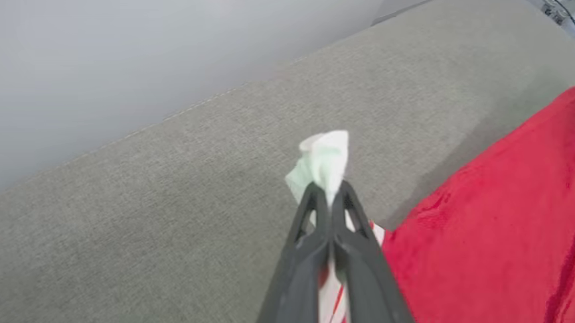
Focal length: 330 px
If I drew a straight line from the pale wall at column 107, row 10 to the point at column 323, row 67, how long would it be? Tell me briefly. Straight line: 197 mm.
How far is the point at column 65, row 310 from me, looking through this camera? Tell me briefly. Approximately 213 mm.
At what distance from the camera does the point at column 323, row 67 appear? Tell me briefly. 295 mm from the camera.
Please report the distance between the lens and the pale wall at column 107, row 10. Tell me briefly. Looks like 302 mm.
Check whether the distance from the camera to the point at column 420, row 210 exceeds 700 mm. No
